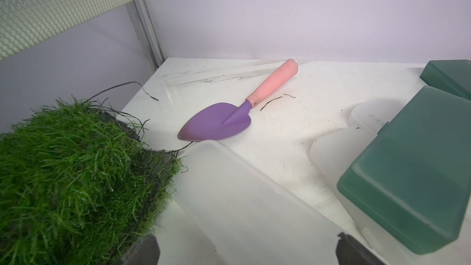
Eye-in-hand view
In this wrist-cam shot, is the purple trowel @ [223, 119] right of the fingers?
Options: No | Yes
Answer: No
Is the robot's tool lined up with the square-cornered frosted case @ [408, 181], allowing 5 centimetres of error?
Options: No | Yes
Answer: No
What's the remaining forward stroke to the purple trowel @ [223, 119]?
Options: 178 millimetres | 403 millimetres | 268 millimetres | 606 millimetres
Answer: 178 millimetres
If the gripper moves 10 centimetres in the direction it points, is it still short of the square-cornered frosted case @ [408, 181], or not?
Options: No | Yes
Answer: No
